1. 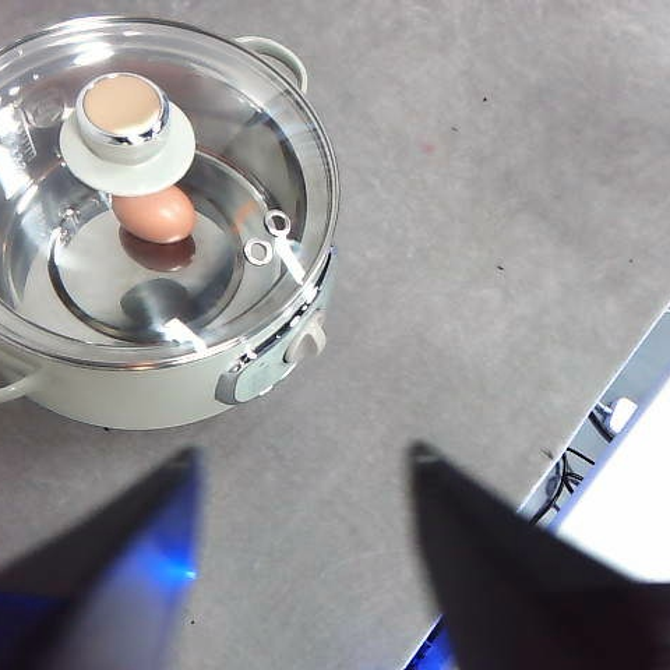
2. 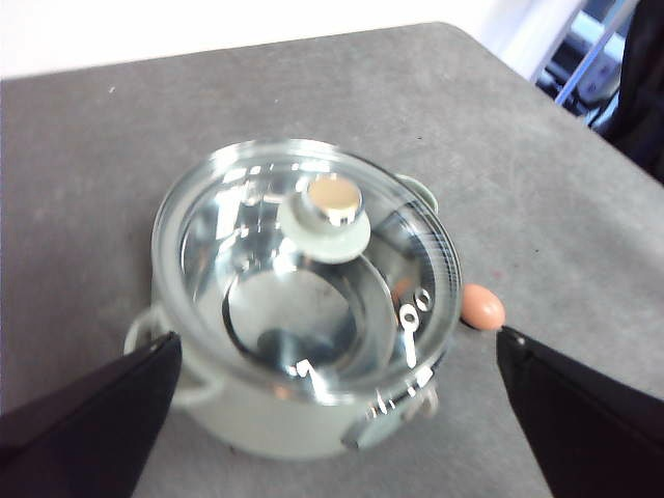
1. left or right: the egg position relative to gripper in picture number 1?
left
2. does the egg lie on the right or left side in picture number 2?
right
